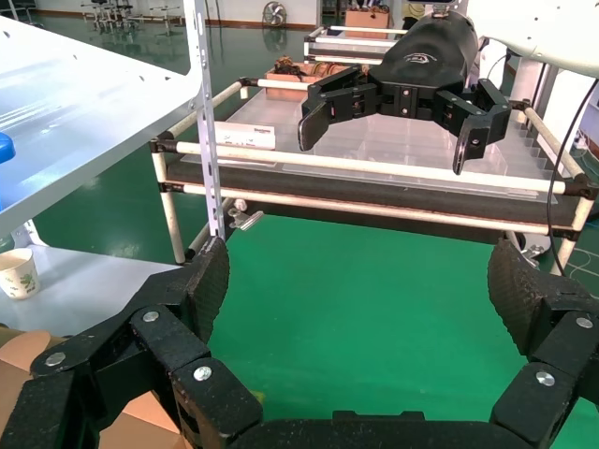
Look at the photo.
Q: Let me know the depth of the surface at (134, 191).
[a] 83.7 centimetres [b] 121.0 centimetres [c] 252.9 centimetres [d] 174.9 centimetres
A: c
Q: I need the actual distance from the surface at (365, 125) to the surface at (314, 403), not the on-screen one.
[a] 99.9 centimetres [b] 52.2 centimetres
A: a
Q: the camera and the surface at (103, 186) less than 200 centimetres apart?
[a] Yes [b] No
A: b
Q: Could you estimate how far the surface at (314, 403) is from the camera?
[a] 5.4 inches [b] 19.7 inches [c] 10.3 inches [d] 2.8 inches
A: b
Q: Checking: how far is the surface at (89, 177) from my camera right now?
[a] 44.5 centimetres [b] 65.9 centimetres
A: a
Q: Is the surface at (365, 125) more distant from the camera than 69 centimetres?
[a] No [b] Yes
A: b
